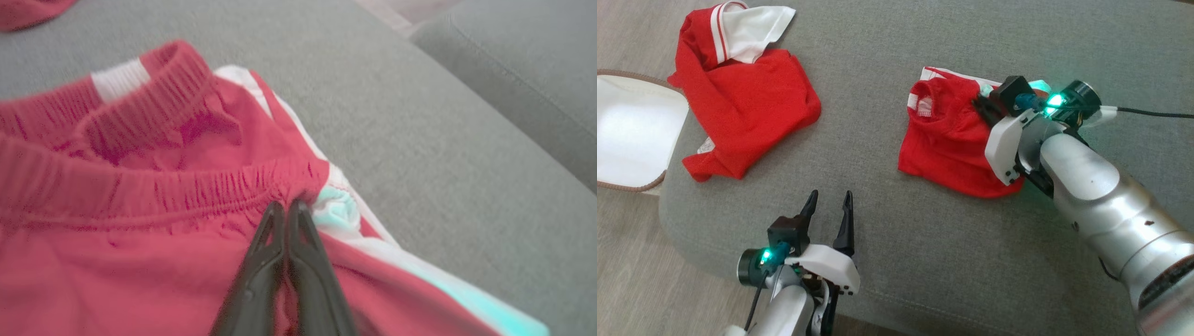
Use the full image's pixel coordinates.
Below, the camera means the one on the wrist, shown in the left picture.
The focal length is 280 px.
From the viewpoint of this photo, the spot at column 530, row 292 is 13.3 cm away.
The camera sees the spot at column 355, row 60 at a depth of 22.8 cm.
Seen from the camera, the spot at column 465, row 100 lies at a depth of 22.9 cm.
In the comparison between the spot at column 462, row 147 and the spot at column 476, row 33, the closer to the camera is the spot at column 462, row 147.
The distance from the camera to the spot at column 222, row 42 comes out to 20.7 cm.
